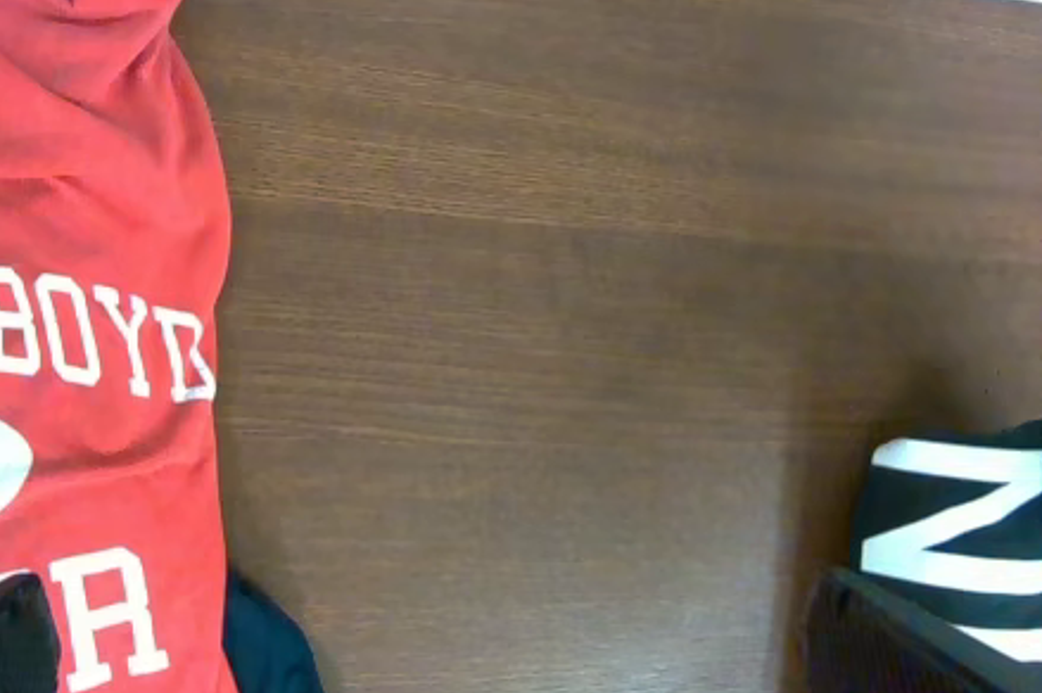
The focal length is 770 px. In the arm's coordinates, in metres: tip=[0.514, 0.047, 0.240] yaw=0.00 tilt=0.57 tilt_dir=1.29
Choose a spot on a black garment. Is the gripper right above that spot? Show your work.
Black garment: pixel (1026, 497)
Going straight down, the gripper lands at: (331, 468)
Offset right in the image: about 0.299 m
Offset up in the image: about -0.009 m
Image right, in the arm's axes = (cos(yaw), sin(yaw)) = (cos(0.00), sin(0.00)) = (1.000, 0.000)
Image up, in the arm's axes = (-sin(yaw), cos(yaw)) = (0.000, 1.000)
Move = offset right * image right + offset up * image up = 0.299 * (1.000, 0.000) + (-0.009) * (0.000, 1.000) = (0.299, -0.009) m
New position = tip + move = (0.514, 0.047) + (0.299, -0.009) = (0.813, 0.038) m
Distance to move = sqrt(0.299^2 + (-0.009)^2) = 0.299 m
Lined up (within 0.02 m)? 0.299 >= 0.02, so no
